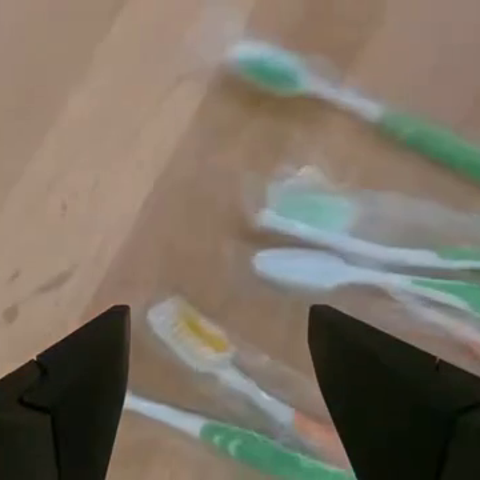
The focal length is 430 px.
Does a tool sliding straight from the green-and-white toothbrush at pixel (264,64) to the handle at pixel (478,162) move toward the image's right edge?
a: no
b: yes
b

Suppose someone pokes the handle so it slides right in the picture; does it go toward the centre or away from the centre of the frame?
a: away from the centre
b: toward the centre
a

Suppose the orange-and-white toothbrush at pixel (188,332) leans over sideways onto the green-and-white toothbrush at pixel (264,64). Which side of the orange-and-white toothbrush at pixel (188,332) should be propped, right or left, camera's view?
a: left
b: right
b

